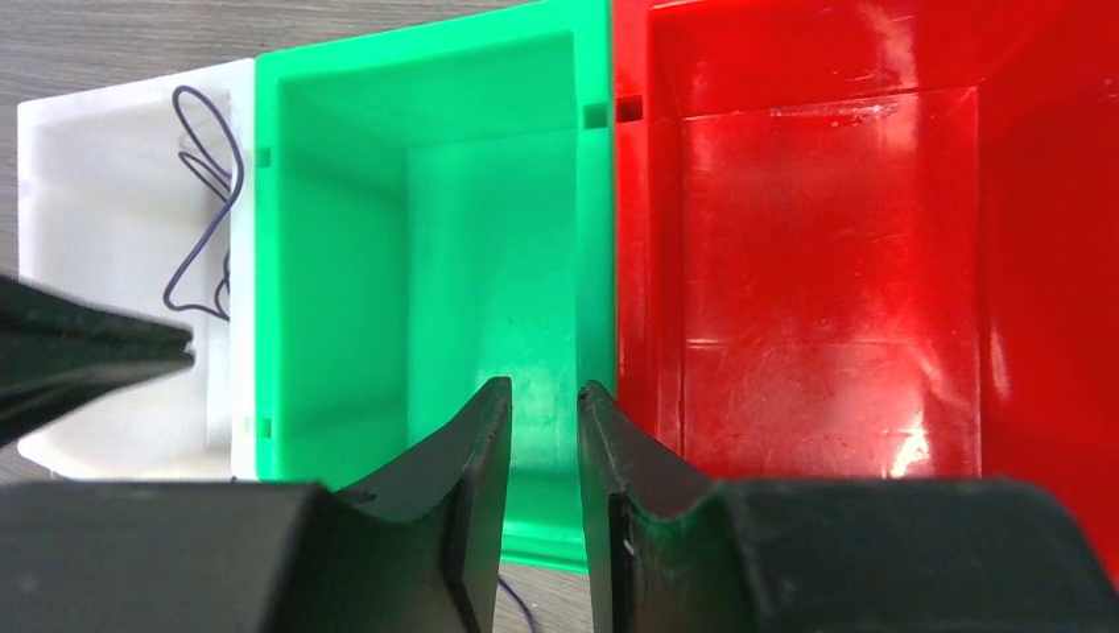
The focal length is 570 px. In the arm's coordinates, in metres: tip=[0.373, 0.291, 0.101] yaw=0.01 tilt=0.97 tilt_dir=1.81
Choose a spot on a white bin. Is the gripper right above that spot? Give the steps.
White bin: pixel (118, 207)
Going straight down, the gripper lands at: (610, 381)
Gap right in the picture ≈ -0.193 m
Gap up in the picture ≈ 0.071 m
Picture right, in the arm's axes = (cos(yaw), sin(yaw)) = (cos(0.01), sin(0.01)) = (1.000, 0.010)
Picture up, in the arm's axes = (-sin(yaw), cos(yaw)) = (-0.010, 1.000)
Move = gap right · picture right + gap up · picture up = -0.193 · (1.000, 0.010) + 0.071 · (-0.010, 1.000) = (-0.194, 0.069) m
Target = tip + move = (0.373, 0.291) + (-0.194, 0.069) = (0.179, 0.360) m
Distance to move = √((-0.194)² + 0.069²) = 0.206 m
Lined up (within 0.02 m)? 0.206 ≥ 0.02, so no
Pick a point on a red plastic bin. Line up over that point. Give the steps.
Red plastic bin: pixel (868, 141)
Going straight down, the gripper lands at: (610, 381)
Gap right in the picture ≈ 0.094 m
Gap up in the picture ≈ 0.084 m
Picture right, in the arm's axes = (cos(yaw), sin(yaw)) = (cos(0.01), sin(0.01)) = (1.000, 0.010)
Picture up, in the arm's axes = (-sin(yaw), cos(yaw)) = (-0.010, 1.000)
Move = gap right · picture right + gap up · picture up = 0.094 · (1.000, 0.010) + 0.084 · (-0.010, 1.000) = (0.093, 0.085) m
Target = tip + move = (0.373, 0.291) + (0.093, 0.085) = (0.466, 0.376) m
Distance to move = √(0.093² + 0.085²) = 0.126 m
Lined up before the move (within 0.02 m)? 0.126 ≥ 0.02, so no
